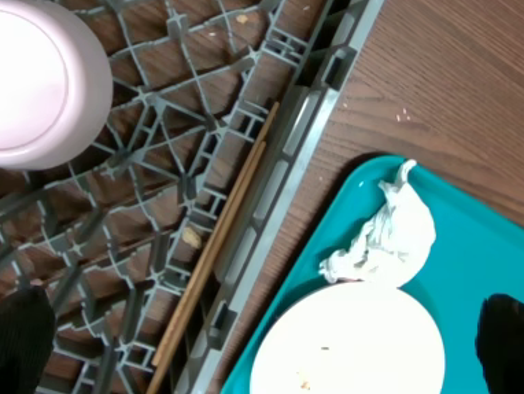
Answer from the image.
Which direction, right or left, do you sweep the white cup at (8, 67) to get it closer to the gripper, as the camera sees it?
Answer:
right
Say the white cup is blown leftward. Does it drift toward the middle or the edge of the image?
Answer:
the edge
